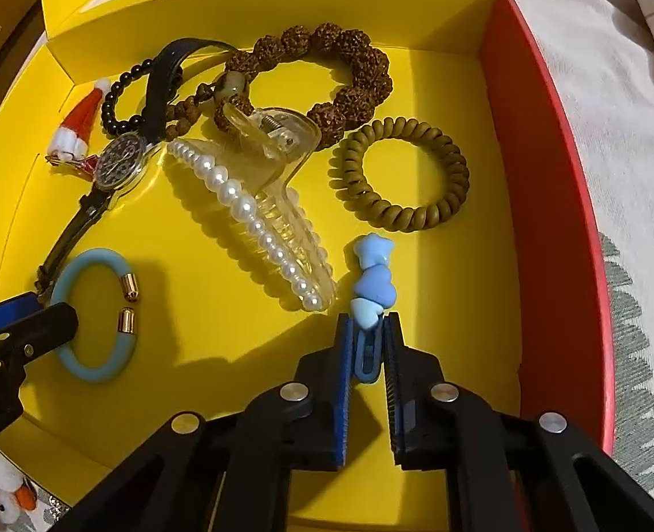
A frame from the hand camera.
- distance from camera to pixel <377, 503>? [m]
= 0.111
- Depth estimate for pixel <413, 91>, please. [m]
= 0.168
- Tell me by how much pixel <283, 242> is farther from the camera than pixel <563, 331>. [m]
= 0.031
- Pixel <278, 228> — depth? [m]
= 0.125
